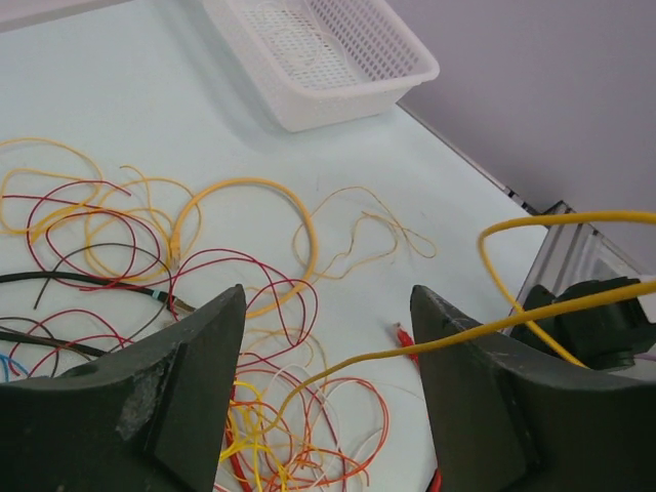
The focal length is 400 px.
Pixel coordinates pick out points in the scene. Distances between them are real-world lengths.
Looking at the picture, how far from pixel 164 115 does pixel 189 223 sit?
0.160m

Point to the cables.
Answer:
[261,269]

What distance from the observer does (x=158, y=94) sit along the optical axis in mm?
507

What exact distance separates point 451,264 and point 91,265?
1.376 feet

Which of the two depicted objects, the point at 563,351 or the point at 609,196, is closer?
the point at 563,351

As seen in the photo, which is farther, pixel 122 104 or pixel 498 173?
pixel 498 173

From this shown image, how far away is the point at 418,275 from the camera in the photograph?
0.508m

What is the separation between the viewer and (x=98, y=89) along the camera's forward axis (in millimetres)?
479

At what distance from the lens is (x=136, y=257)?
39.5cm

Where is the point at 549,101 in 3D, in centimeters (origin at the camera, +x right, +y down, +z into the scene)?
(33.5, -22.5, 60.8)

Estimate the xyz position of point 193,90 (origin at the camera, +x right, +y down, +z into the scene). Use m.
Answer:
(-0.184, -0.211, 0.531)

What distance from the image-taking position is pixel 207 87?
1.778ft

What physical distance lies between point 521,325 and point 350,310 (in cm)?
22.9

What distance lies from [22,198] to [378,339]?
15.28 inches

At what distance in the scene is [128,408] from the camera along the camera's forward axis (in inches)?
2.56

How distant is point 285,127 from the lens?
54.3 centimetres

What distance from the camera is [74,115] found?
451 mm

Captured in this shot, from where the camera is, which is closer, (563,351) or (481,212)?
(563,351)
